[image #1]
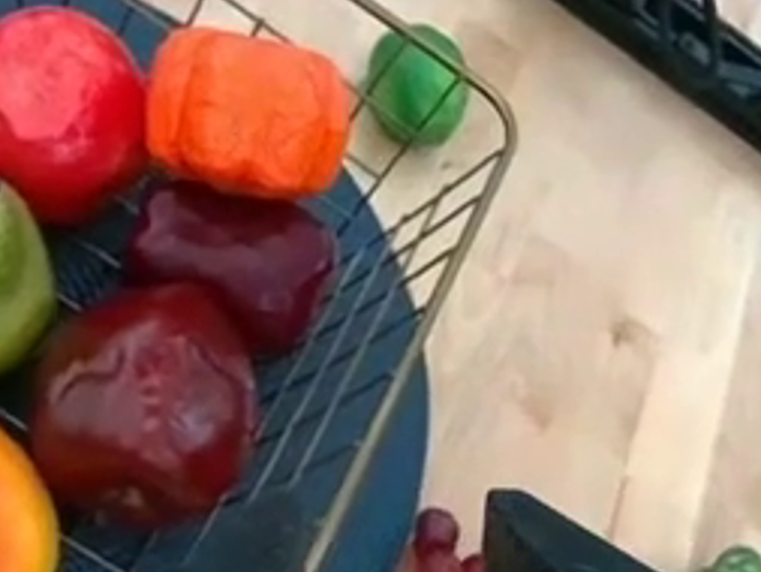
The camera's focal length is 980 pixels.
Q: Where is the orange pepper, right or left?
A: left
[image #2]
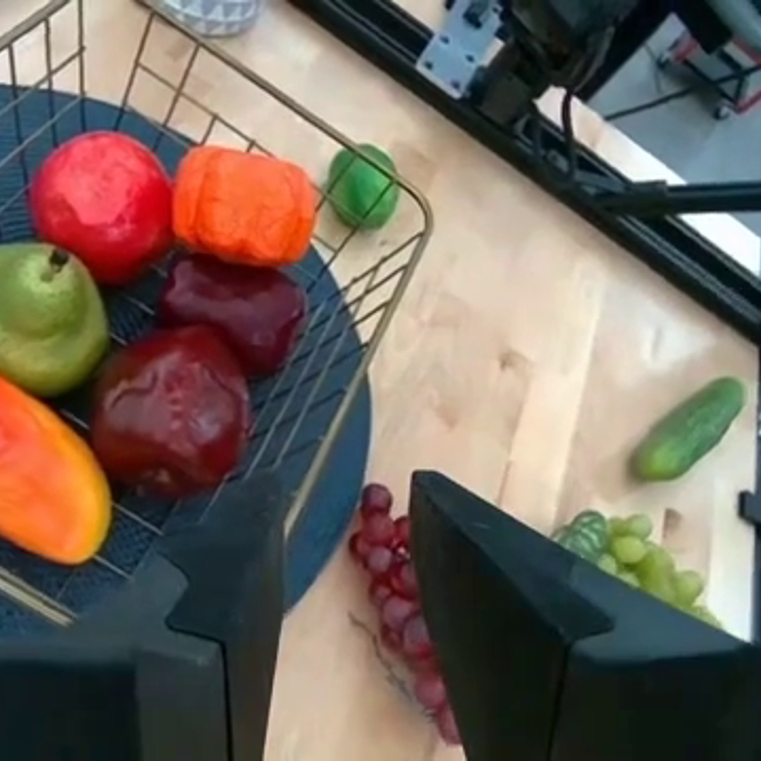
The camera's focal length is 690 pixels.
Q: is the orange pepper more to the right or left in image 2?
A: left
